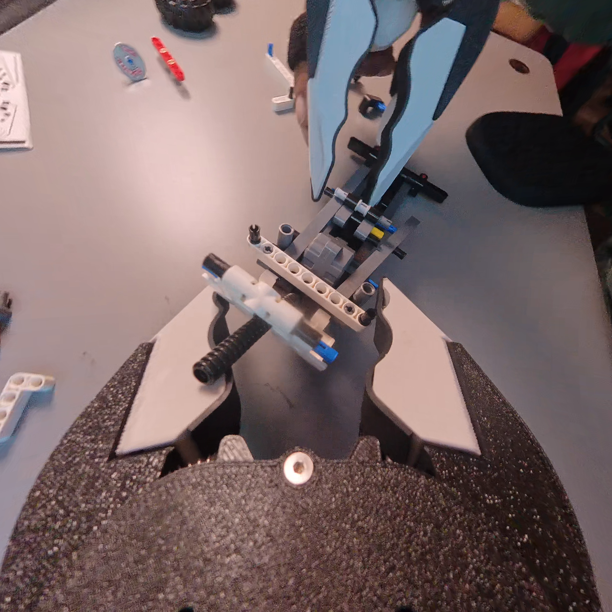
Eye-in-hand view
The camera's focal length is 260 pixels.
Q1. i need the depth for the point at x=475, y=557
In cm, please. Round it. Don't use digits.
A1. Four centimetres

Q2. Please estimate how far the point at x=61, y=462 lies from the point at x=477, y=189. In cm, please. Round it. Don't use digits.
A2. Thirty-five centimetres

Q3. Under 2 centimetres from the camera, the point at x=61, y=462? (yes/no)
A3. No

